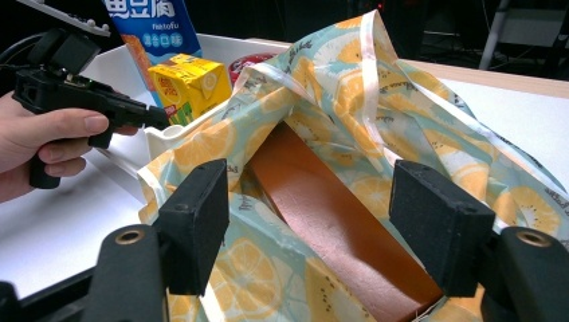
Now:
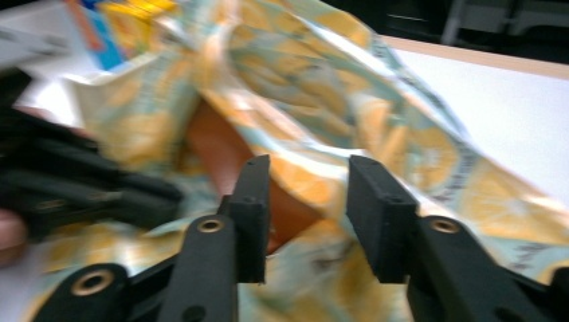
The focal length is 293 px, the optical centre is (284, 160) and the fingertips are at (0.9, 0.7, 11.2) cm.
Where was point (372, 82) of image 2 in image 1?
[464, 143]
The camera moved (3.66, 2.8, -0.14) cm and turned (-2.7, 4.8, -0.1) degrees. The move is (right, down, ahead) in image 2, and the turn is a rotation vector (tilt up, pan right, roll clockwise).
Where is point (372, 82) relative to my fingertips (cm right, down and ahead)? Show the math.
In image 1: (464, 143)
Lens distortion: small
With the camera's turn undone = (464, 143) rotated by (2.7, -4.8, 0.1) degrees = (432, 130)
Parallax in x = 432 - 372 = 60 px
Pixels from centre = 432 - 284 = 148 px
Depth = (focal length * move right - pixels from centre * move ahead) / parallax = (293 * 3.66 - 148 * (-0.14)) / 60 = (1072.38 - (-20.72)) / 60 = 1093.1 / 60 = 18.2 cm
Right of the camera = (x - centre x) * depth / focal length = (372 - 284) * 18.2 / 293 = 5.5 cm
Down from the camera = (y - centre y) * depth / focal length = (82 - 160) * 18.2 / 293 = -4.8 cm
Offset = (right, down, depth) - fingertips = (5.5, -4.8, 18.2) - (0.9, 0.7, 11.2) = (4.6, -5.5, 7.0) cm
Is that point where the fingertips would close? no
